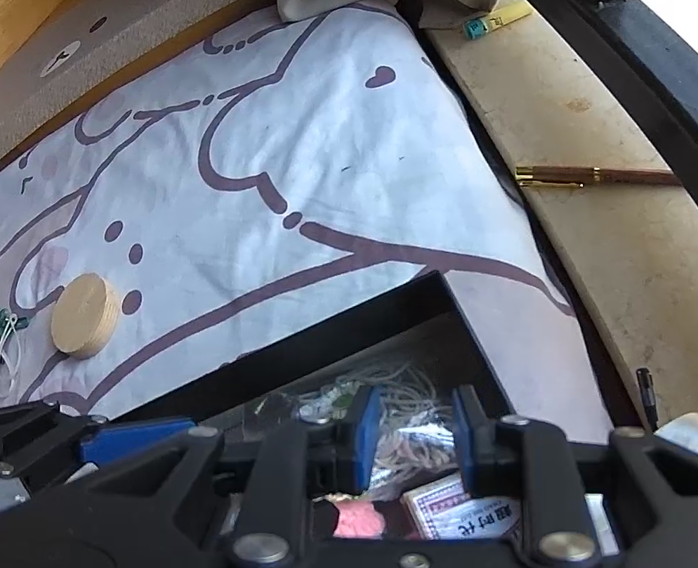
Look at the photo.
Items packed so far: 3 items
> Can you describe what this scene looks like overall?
A gripper with blue-padded jaws hangs over an open black box holding a clear bag of pale stringy items, a pink item and a small printed pack. The box sits on a white cloth with purple cartoon outlines, with a round wooden piece to the left. A stone-like ledge on the right holds a few small items, including a brown and gold pen.
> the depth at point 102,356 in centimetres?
Roughly 35.7 cm
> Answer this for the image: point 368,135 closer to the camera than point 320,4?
Yes
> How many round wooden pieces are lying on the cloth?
Just one.
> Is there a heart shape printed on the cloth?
Yes, there is.
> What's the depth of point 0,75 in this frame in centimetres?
Roughly 60.3 cm
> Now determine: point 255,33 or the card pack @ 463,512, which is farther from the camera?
Point 255,33
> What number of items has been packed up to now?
So far, 3 items have been packed.
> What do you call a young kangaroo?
A joey.
